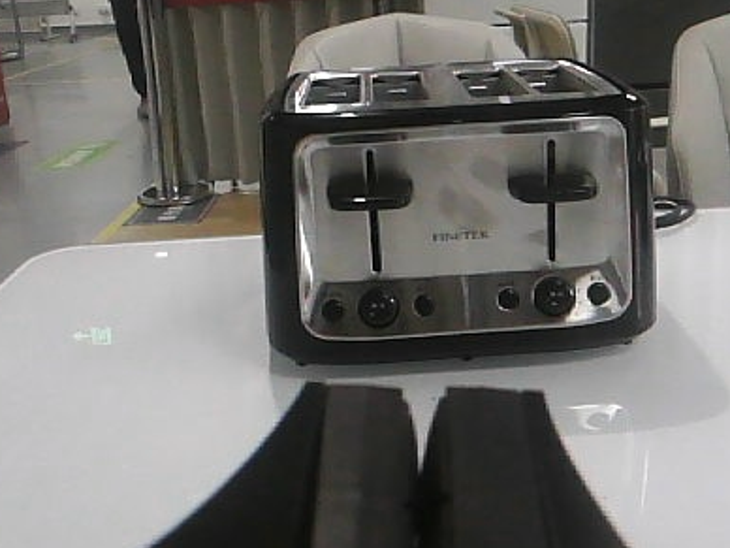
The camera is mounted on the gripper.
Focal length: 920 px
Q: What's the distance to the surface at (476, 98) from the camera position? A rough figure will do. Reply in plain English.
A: 24 inches.
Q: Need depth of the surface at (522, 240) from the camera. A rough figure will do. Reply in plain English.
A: The camera is 24 inches from the surface at (522, 240).
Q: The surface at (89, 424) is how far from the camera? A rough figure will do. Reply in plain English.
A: It's 23 inches away.
